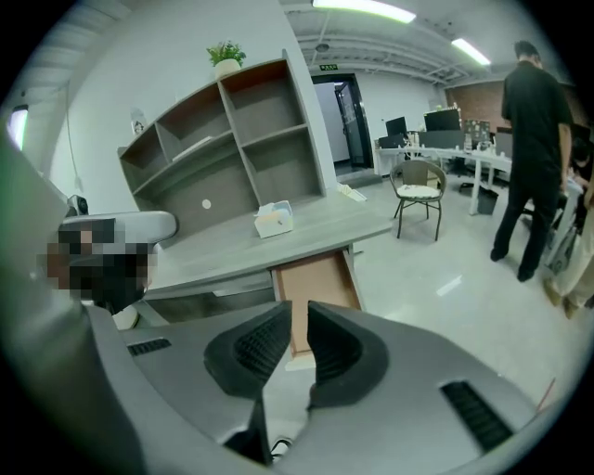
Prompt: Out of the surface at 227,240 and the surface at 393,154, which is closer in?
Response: surface at 227,240

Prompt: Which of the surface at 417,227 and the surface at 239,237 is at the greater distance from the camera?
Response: surface at 417,227

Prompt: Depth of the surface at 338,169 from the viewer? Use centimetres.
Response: 358

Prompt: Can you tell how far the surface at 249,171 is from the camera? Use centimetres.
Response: 46

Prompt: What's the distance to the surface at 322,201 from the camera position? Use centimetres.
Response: 48

